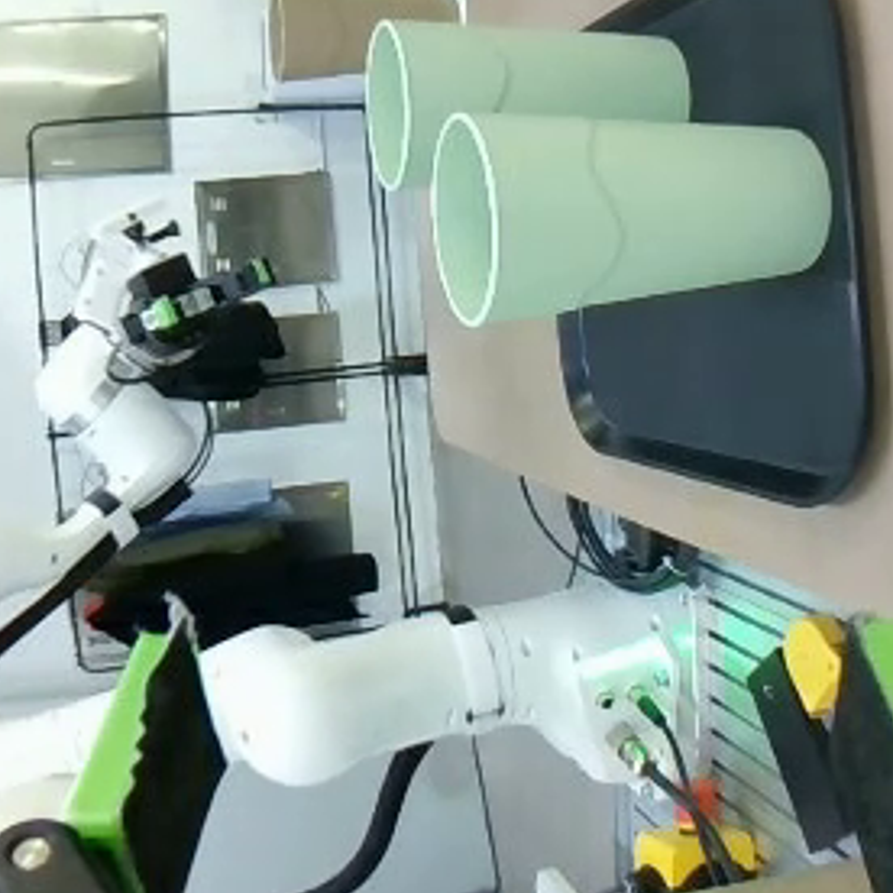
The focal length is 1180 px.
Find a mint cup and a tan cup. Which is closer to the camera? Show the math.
Mint cup: pixel (561, 211), depth ~ 44.5 cm
Tan cup: pixel (321, 27), depth ~ 93.8 cm
Comparison: 44.5 < 93.8
Closer: mint cup
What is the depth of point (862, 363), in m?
0.472
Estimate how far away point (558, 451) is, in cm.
84.5
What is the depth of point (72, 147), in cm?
405.4
